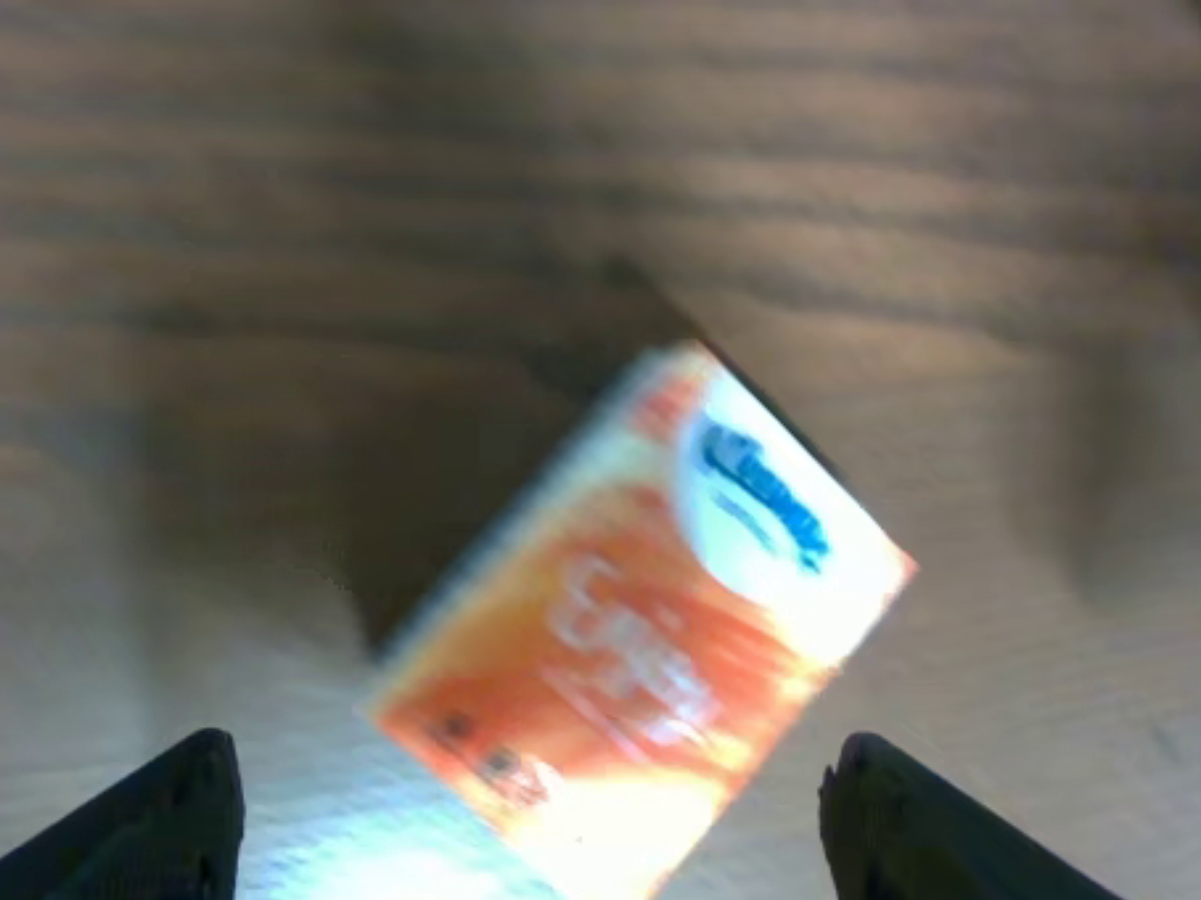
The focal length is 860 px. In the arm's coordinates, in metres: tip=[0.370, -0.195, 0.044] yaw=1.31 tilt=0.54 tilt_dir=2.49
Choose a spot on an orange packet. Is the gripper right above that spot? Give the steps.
Orange packet: at (630, 639)
Going straight down, the gripper lands at: (476, 723)
Gap right in the picture ~ 0.022 m
Gap up in the picture ~ 0.012 m
Picture right, in the arm's axes = (cos(yaw), sin(yaw)) = (cos(1.31), sin(1.31)) = (0.258, 0.966)
Picture up, in the arm's axes = (-sin(yaw), cos(yaw)) = (-0.966, 0.258)
Move = gap right * picture right + gap up * picture up = 0.022 * (0.258, 0.966) + 0.012 * (-0.966, 0.258) = (-0.006, 0.024) m
Goal = tip + move = (0.370, -0.195) + (-0.006, 0.024) = (0.364, -0.171) m
Length of the move = sqrt((-0.006)**2 + 0.024**2) = 0.025 m
Lined up (within 0.02 m)? 0.025 >= 0.02, so no
